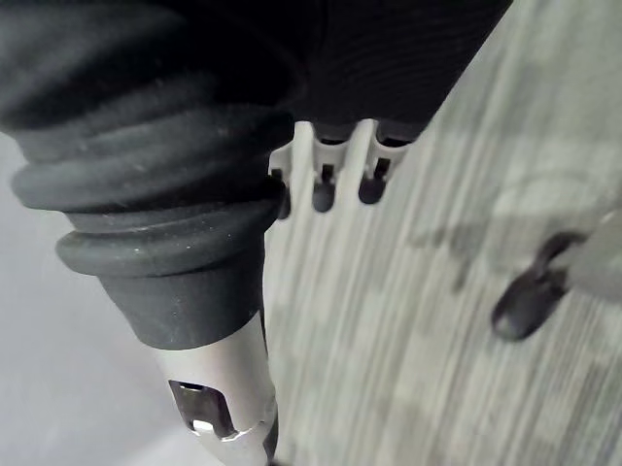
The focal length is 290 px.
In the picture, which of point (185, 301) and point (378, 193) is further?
point (378, 193)

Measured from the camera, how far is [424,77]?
6.7 cm

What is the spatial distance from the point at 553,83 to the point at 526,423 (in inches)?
22.07

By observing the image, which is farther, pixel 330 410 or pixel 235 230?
pixel 330 410

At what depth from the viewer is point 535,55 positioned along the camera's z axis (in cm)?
46.9

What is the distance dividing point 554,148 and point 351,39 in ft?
1.894

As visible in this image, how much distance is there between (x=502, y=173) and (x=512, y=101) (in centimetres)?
11.7

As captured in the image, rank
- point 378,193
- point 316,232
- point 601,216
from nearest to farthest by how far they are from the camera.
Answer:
point 378,193
point 601,216
point 316,232

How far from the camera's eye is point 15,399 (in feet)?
1.378

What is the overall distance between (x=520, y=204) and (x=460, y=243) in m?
0.109

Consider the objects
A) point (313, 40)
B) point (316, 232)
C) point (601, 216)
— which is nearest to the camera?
point (313, 40)

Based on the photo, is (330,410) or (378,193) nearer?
(378,193)

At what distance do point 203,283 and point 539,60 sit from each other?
2.105 ft

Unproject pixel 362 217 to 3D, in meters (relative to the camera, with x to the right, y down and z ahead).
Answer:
(0.126, -0.056, 0.622)

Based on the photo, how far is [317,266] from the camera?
68.2cm

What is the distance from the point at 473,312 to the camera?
1.739ft

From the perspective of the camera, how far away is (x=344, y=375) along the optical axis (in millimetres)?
661

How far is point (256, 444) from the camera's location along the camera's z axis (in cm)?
9.8

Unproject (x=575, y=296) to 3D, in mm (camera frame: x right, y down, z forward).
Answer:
(426, 82, 460)

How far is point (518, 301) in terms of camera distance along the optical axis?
1.627ft

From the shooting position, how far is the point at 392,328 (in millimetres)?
603

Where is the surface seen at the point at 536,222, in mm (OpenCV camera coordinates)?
(379, -35, 480)

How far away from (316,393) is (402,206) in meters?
0.474
